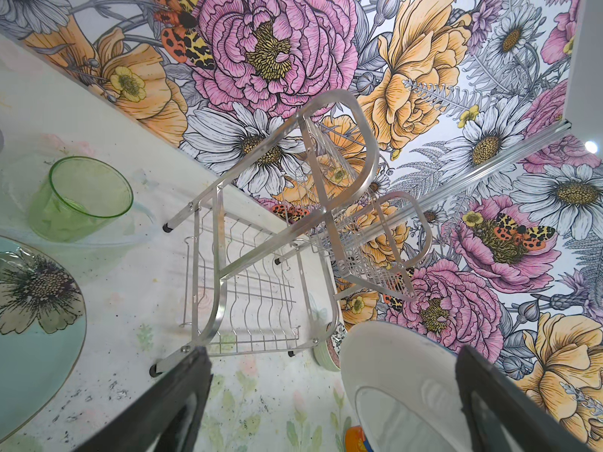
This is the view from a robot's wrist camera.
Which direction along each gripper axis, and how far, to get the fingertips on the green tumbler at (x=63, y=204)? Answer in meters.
left: 0.304 meters, down: 0.029 meters and forward: 0.205 meters

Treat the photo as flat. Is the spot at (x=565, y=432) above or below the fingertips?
below

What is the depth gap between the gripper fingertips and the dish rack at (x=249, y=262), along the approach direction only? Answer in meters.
0.212 meters

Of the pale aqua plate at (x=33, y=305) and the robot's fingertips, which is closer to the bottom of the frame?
the robot's fingertips

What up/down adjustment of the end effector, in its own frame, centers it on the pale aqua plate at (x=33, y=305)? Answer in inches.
down: 4.7 inches

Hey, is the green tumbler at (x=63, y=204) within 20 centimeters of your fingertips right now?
no

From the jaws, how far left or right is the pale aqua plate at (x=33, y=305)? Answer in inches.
left: 13.0 inches

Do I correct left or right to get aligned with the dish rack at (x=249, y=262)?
left

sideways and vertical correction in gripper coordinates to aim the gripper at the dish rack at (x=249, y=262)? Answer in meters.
left: 0.108 meters and down: 0.110 meters

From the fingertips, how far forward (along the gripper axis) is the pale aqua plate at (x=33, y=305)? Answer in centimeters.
15.3 centimeters

